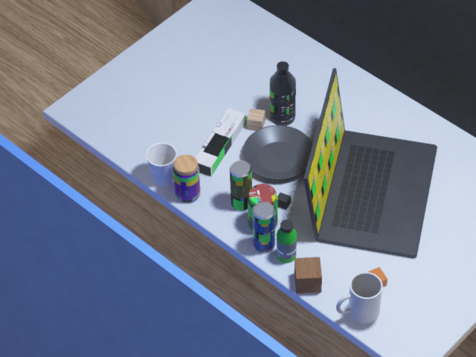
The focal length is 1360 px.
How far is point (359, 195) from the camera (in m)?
3.311
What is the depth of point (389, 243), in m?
3.217
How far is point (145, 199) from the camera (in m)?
4.272
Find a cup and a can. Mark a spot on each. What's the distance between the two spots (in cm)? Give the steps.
Cup: at (161, 163), depth ≈ 337.4 cm
Can: at (263, 227), depth ≈ 314.3 cm
Offset in the image plane ≈ 29.1 cm
Depth offset = 337.4 - 314.3 = 23.1 cm
Straight-line distance = √(offset in the image plane² + depth offset²) = √(29.1² + 23.1²) = 37.2 cm
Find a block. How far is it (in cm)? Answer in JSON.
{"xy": [283, 200], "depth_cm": 328.6}
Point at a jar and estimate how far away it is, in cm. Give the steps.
Pixel: (187, 178)
Opposite edges: (174, 179), (199, 177)
Span in pixels = √((199 - 174)² + (179 - 177)²) = 25 px
Physical span ≈ 5.9 cm
Depth = focal length · physical span / span in pixels = 1360 · 5.9 / 25 = 321.0 cm
